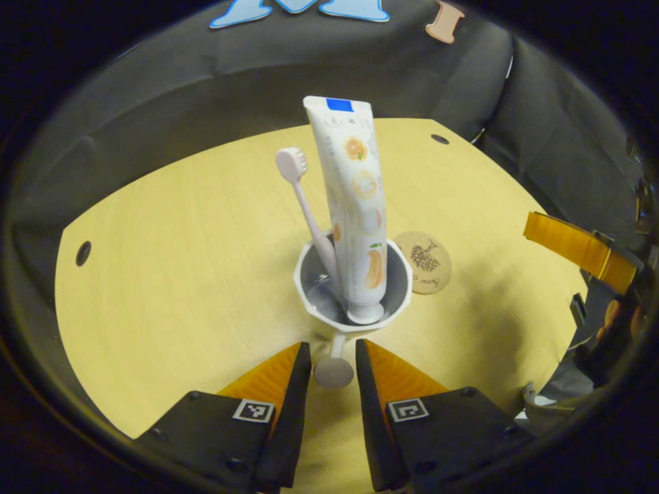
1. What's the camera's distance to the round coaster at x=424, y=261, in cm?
Around 26.5 centimetres
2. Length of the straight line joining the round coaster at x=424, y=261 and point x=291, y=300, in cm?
Around 17.4 centimetres
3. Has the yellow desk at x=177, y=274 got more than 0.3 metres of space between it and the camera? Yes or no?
No
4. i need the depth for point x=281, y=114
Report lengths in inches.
Around 16.7 inches
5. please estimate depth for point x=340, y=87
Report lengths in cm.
Around 40.6 centimetres
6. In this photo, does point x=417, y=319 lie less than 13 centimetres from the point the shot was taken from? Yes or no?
No
